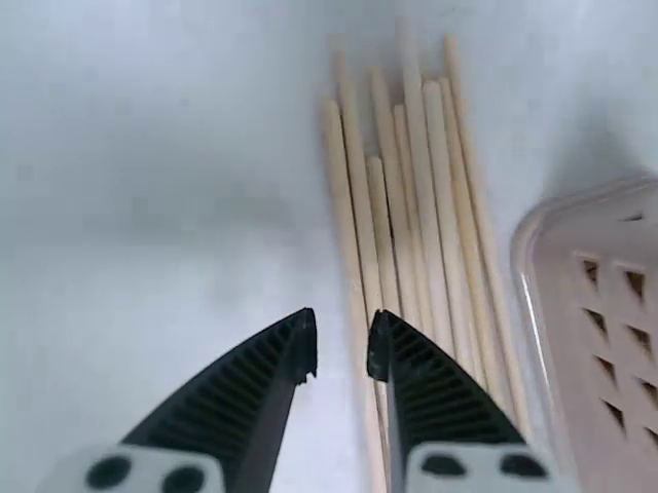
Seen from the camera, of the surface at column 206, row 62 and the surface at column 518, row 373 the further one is the surface at column 518, row 373.
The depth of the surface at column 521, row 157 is 17.6 cm.
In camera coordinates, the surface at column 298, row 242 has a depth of 16.6 cm.
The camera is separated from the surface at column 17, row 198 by 14.6 cm.
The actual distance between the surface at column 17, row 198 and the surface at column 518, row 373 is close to 18.7 cm.
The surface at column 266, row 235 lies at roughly 16.3 cm from the camera.
